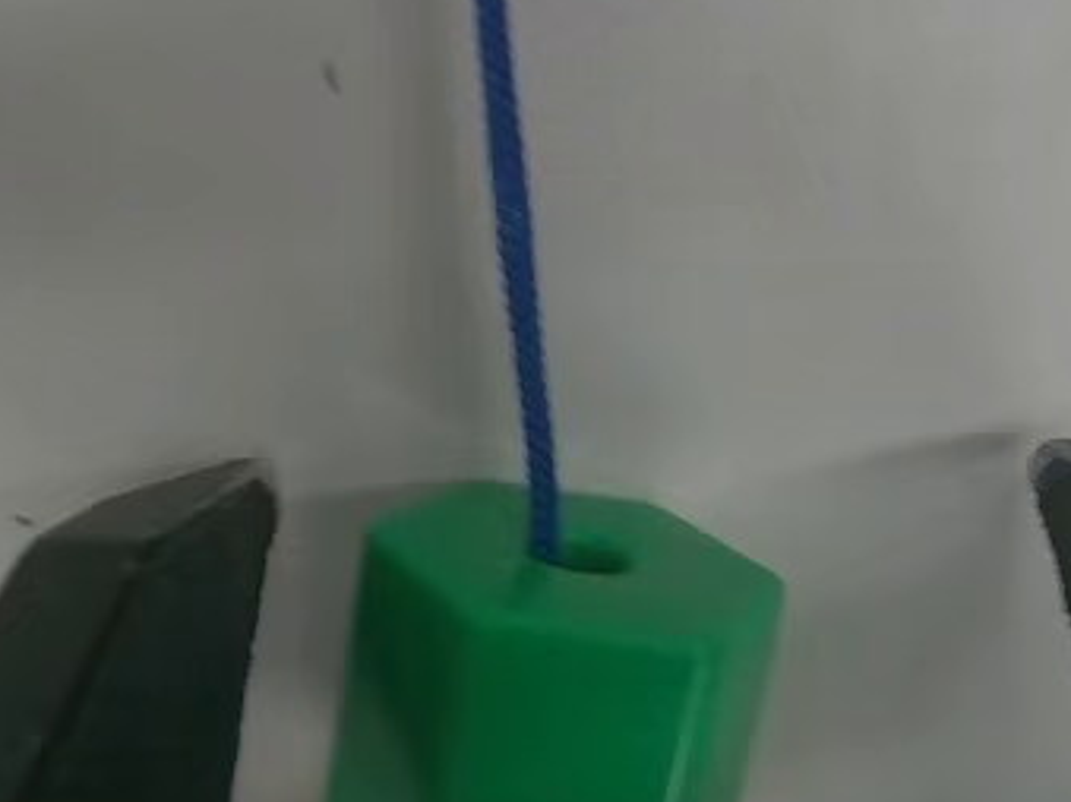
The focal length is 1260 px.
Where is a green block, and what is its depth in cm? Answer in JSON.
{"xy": [541, 737], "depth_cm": 8.3}
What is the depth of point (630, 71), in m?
0.096
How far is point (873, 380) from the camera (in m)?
0.102
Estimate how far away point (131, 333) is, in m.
0.100
